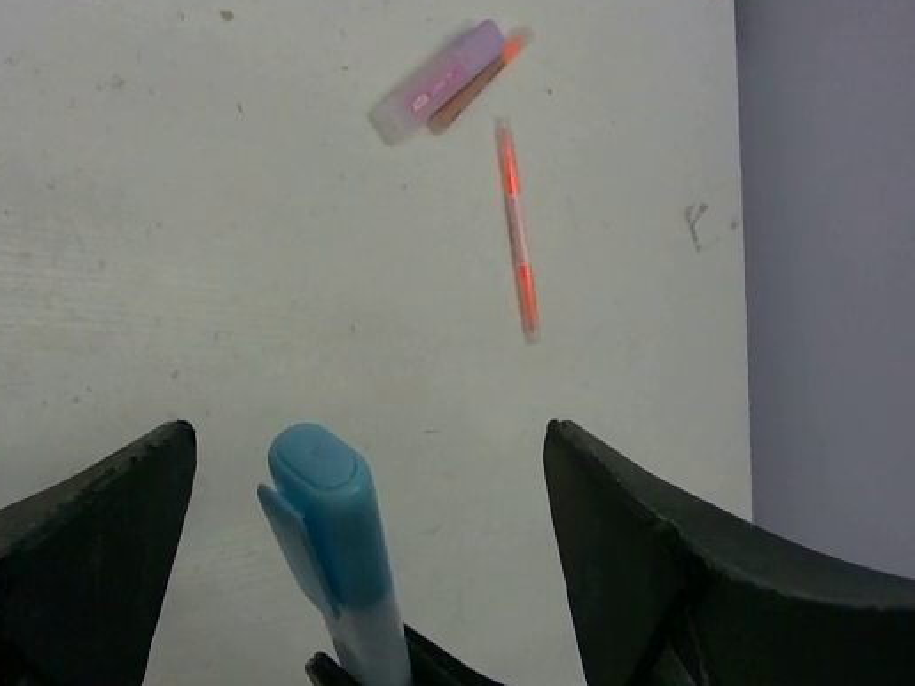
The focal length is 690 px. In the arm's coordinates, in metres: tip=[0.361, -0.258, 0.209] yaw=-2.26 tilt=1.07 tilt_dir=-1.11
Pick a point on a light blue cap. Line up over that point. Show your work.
Light blue cap: pixel (323, 514)
Where the gripper would land: (122, 411)
Error right in the picture ≈ -0.018 m (as if seen from straight overhead; perspective puts the point's pixel right of the landing spot)
Error up in the picture ≈ -0.012 m
Picture right, in the arm's axes = (cos(yaw), sin(yaw)) = (cos(-2.26), sin(-2.26)) = (-0.636, -0.772)
Picture up, in the arm's axes = (-sin(yaw), cos(yaw)) = (0.772, -0.636)
Move = error right × picture right + error up × picture up = -0.018 × (-0.636, -0.772) + (-0.012) × (0.772, -0.636) = (0.002, 0.022) m
New position = tip + move = (0.361, -0.258) + (0.002, 0.022) = (0.363, -0.236) m
Length of the move = √(0.002² + 0.022²) = 0.022 m
Already lined up (within 0.02 m)? 0.022 ≥ 0.02, so no
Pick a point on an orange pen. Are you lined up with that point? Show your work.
Orange pen: pixel (508, 167)
Where the gripper would land: (122, 411)
Error right in the picture ≈ 0.243 m
Error up in the picture ≈ 0.158 m
Picture right, in the arm's axes = (cos(yaw), sin(yaw)) = (cos(-2.26), sin(-2.26)) = (-0.636, -0.772)
Picture up, in the arm's axes = (-sin(yaw), cos(yaw)) = (0.772, -0.636)
Move = error right × picture right + error up × picture up = 0.243 × (-0.636, -0.772) + 0.158 × (0.772, -0.636) = (-0.033, -0.288) m
New position = tip + move = (0.361, -0.258) + (-0.033, -0.288) = (0.328, -0.546) m
Length of the move = √((-0.033)² + (-0.288)²) = 0.290 m
Lined up (within 0.02 m)? 0.290 ≥ 0.02, so no
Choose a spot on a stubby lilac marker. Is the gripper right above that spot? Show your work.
Stubby lilac marker: pixel (477, 48)
Where the gripper would land: (122, 411)
Error right in the picture ≈ 0.201 m
Error up in the picture ≈ 0.223 m
Picture right, in the arm's axes = (cos(yaw), sin(yaw)) = (cos(-2.26), sin(-2.26)) = (-0.636, -0.772)
Picture up, in the arm's axes = (-sin(yaw), cos(yaw)) = (0.772, -0.636)
Move = error right × picture right + error up × picture up = 0.201 × (-0.636, -0.772) + 0.223 × (0.772, -0.636) = (0.044, -0.297) m
New position = tip + move = (0.361, -0.258) + (0.044, -0.297) = (0.405, -0.555) m
Length of the move = √(0.044² + (-0.297)²) = 0.300 m
Lined up (within 0.02 m)? 0.300 ≥ 0.02, so no
